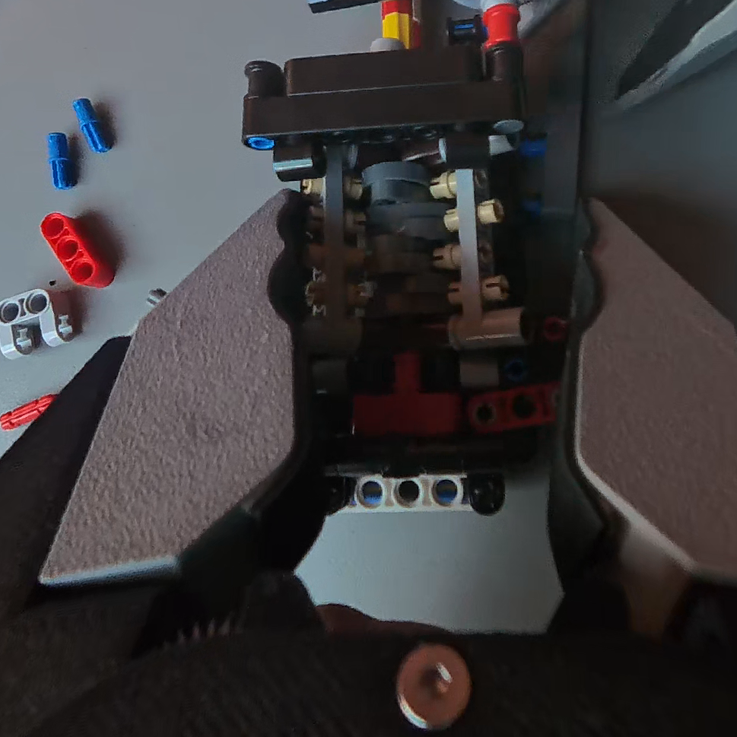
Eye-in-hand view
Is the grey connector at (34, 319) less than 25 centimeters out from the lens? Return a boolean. true
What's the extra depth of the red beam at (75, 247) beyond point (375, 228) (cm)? 4.8
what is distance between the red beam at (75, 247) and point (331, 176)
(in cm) 8.9
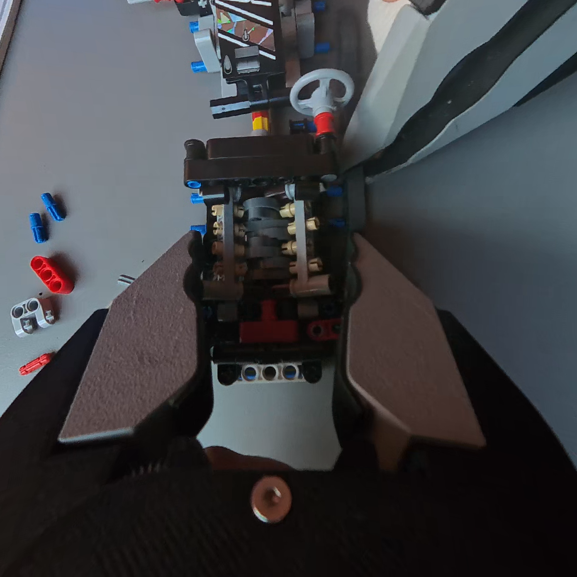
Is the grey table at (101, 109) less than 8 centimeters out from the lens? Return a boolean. false
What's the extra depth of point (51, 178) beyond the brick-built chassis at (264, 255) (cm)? 4.7
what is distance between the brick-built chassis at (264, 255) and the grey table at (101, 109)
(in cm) 13.9
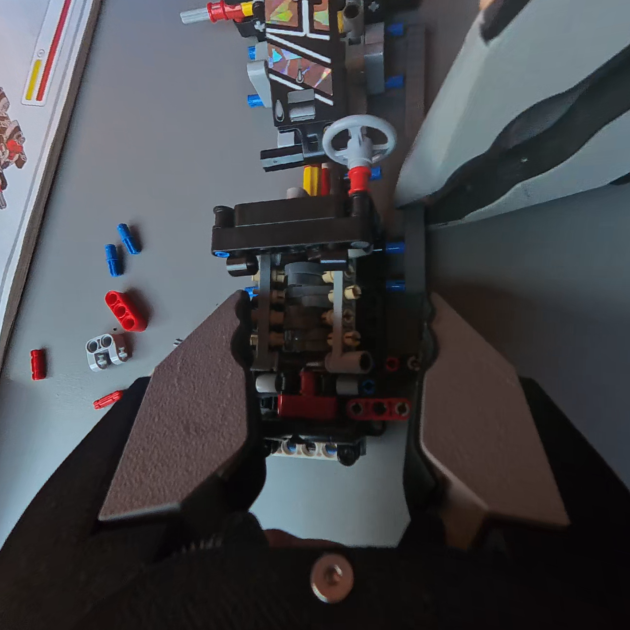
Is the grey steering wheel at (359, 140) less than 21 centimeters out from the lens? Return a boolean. true
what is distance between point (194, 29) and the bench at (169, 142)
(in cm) 6.2
